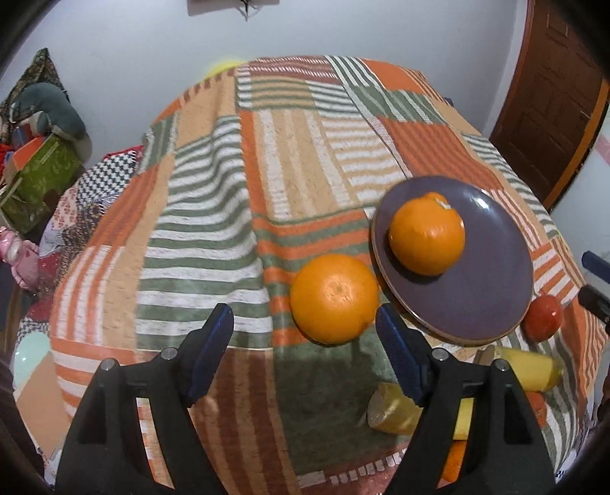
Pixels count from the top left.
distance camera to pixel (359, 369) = 15.0 cm
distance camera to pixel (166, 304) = 16.4 cm
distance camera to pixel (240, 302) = 17.7 cm
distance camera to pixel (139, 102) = 79.1 cm
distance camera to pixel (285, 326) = 16.5 cm
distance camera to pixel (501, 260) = 18.8 cm
